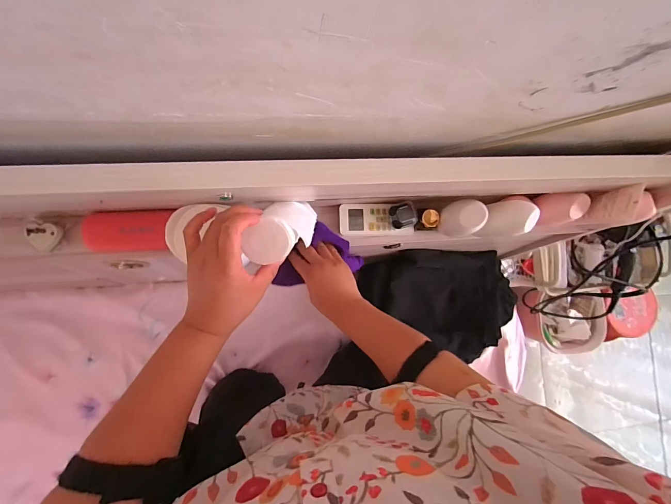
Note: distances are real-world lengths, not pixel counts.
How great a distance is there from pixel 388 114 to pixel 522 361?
0.92 m

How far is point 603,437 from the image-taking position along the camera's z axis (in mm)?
1605

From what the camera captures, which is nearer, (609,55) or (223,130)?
(609,55)

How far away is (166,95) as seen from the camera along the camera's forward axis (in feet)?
0.90

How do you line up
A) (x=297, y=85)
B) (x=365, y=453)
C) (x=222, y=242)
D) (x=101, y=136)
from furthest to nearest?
1. (x=101, y=136)
2. (x=222, y=242)
3. (x=297, y=85)
4. (x=365, y=453)

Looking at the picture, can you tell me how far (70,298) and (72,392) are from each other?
21.1 cm

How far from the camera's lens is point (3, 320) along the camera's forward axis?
72.4 cm

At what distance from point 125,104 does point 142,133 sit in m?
0.06

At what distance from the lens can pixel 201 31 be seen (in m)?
0.21

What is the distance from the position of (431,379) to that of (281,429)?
0.19 m

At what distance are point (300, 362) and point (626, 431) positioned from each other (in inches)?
71.76

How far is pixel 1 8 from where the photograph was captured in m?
0.18

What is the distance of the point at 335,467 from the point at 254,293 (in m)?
0.18

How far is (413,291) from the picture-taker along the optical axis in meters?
0.73

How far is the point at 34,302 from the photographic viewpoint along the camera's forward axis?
0.74m

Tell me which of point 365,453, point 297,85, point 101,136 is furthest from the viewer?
point 101,136

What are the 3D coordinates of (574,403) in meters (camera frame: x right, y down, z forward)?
(1.142, 0.723, 1.543)

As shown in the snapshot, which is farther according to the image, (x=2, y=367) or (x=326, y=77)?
(x=2, y=367)

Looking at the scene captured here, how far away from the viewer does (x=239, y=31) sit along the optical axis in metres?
0.21

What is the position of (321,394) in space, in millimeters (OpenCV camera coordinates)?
(-19, 195, 440)

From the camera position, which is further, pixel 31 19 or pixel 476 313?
pixel 476 313

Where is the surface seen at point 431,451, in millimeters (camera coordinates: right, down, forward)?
(78, 162, 262)

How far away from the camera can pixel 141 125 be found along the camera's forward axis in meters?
0.33
